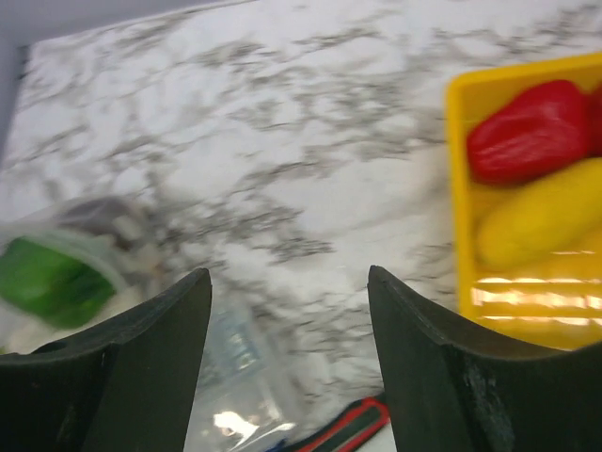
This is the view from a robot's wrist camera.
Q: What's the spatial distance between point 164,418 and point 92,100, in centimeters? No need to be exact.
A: Around 58 cm
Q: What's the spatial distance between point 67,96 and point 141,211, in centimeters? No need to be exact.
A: Around 26 cm
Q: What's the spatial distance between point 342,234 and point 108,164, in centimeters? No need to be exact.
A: Around 35 cm
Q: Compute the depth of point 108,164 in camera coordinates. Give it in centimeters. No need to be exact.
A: Around 50 cm
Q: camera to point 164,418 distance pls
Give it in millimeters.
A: Around 97 mm
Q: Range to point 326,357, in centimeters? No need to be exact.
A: Around 36 cm
